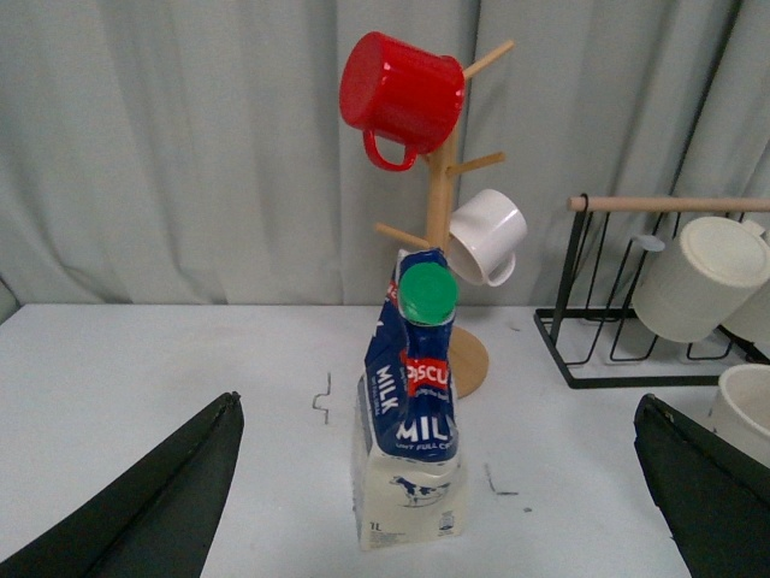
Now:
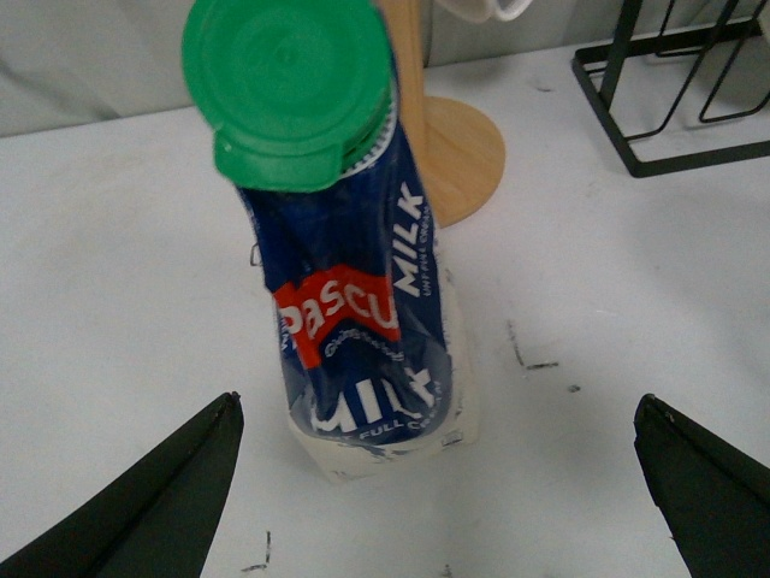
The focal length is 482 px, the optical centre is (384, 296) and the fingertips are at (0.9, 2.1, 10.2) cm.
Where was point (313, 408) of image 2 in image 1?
[402, 423]
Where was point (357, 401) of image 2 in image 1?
[420, 426]
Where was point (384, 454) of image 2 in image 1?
[414, 492]
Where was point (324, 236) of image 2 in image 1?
[426, 344]
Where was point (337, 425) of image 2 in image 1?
[410, 435]
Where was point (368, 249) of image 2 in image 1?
[440, 352]
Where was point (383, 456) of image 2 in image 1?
[412, 496]
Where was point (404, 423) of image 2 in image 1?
[438, 445]
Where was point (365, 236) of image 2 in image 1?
[440, 347]
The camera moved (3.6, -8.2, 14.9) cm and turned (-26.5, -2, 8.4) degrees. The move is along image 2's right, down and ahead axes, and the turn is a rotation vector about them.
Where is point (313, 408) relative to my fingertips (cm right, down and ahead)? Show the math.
Same point in image 1: (402, 423)
Lens distortion: small
Corrected for the turn = (402, 423) rotated by (26.5, 2, -8.4) degrees = (421, 191)
Shift in y = 191 - 408 = -217 px
Pixels from centre = 191 - 296 = -105 px
Depth = (focal length × move down - pixels from centre × move ahead) / shift = (482 × (-8.2) - (-105) × 14.9) / (-217) = (-3952.4 - (-1564.5)) / (-217) = -2387.9 / (-217) = 11.0 cm
Right of the camera = (x - centre x) × depth / focal length = (313 - 384) × 11.0 / 482 = -1.6 cm
Down from the camera = (y - centre y) × depth / focal length = (408 - 296) × 11.0 / 482 = 2.6 cm
Offset = (right, down, depth) - fingertips = (-1.6, 2.6, 11.0) - (0.9, 2.1, 10.2) = (-2.5, 0.5, 0.8) cm
Between the fingers? maybe
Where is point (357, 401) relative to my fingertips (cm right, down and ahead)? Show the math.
Same point in image 1: (420, 426)
Lens distortion: small
Corrected for the turn = (420, 426) rotated by (26.5, 2, -8.4) degrees = (439, 192)
Shift in y = 192 - 401 = -209 px
Pixels from centre = 192 - 296 = -104 px
Depth = (focal length × move down - pixels from centre × move ahead) / shift = (482 × (-8.2) - (-104) × 14.9) / (-209) = (-3952.4 - (-1549.6)) / (-209) = -2402.8 / (-209) = 11.5 cm
Right of the camera = (x - centre x) × depth / focal length = (357 - 384) × 11.5 / 482 = -0.6 cm
Down from the camera = (y - centre y) × depth / focal length = (401 - 296) × 11.5 / 482 = 2.5 cm
Offset = (right, down, depth) - fingertips = (-0.6, 2.5, 11.5) - (0.9, 2.1, 10.2) = (-1.5, 0.4, 1.3) cm
Between the fingers? maybe
